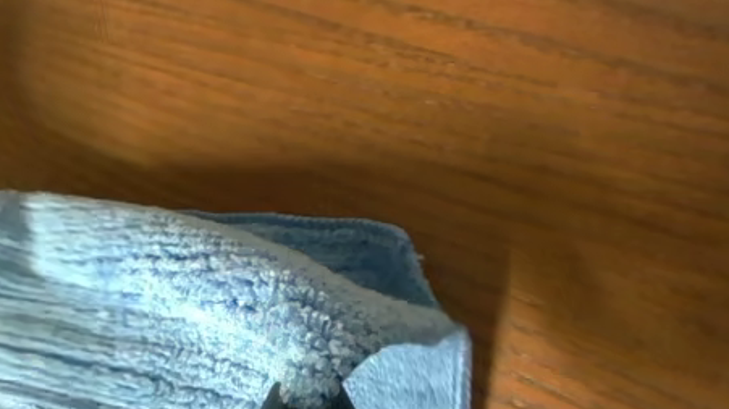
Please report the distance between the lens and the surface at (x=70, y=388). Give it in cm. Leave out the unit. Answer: 17.3
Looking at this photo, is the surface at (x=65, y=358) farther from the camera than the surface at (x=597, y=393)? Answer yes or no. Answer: Yes.
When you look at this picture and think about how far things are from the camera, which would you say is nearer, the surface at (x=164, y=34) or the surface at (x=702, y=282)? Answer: surface at (x=702, y=282)
